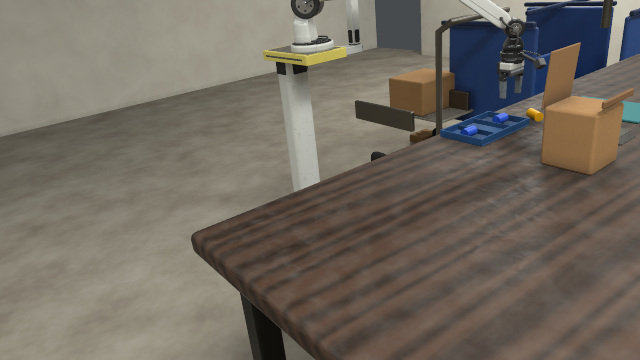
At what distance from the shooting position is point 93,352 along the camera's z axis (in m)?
1.87

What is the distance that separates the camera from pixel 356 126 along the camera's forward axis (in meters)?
4.14

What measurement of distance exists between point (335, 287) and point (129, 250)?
2.07m

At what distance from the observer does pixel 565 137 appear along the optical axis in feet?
3.54

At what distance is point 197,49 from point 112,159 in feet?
8.33

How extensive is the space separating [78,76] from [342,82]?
2927 mm

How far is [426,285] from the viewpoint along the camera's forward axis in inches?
30.37

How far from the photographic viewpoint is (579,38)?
131.77 inches

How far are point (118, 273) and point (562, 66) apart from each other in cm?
211.0

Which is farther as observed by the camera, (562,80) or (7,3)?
(7,3)

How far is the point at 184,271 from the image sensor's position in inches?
91.77

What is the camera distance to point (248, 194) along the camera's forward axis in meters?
3.08

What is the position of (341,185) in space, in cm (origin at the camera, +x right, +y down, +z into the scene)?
(5.1, 1.3, 115.5)

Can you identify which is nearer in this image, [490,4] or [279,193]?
[490,4]

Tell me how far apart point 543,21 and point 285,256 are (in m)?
3.35

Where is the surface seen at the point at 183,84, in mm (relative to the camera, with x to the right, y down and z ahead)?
(-1694, -1185, 6075)

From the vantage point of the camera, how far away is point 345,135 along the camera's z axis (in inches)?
155.52

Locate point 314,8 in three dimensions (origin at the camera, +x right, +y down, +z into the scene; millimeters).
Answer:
(-16, -512, 1463)

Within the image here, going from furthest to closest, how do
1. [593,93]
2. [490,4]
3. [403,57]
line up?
[403,57]
[593,93]
[490,4]

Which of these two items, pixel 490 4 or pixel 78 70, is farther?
pixel 78 70

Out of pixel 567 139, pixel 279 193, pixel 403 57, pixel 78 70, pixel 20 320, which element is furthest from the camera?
pixel 403 57

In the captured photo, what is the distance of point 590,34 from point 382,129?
1589 millimetres

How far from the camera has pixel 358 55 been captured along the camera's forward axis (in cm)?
733.8
